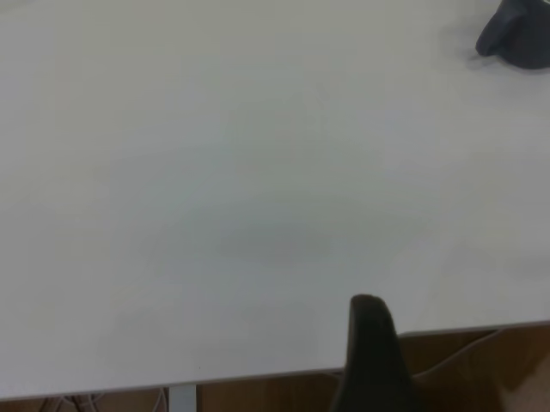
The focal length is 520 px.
- Work out how far pixel (x=151, y=307) is from the grey cup @ (x=520, y=35). [millimetres]
- About 461 mm
- does the grey cup @ (x=520, y=35) sit further than 800 mm away from the lens
Write 1 for yes and 0 for no.
- 0
- Pixel (x=460, y=168) is how far from the camera? [millimetres]
- About 538 mm
- Please determine how far apart pixel (x=219, y=302) and pixel (x=287, y=392) are. [millimetres]
- About 789 mm
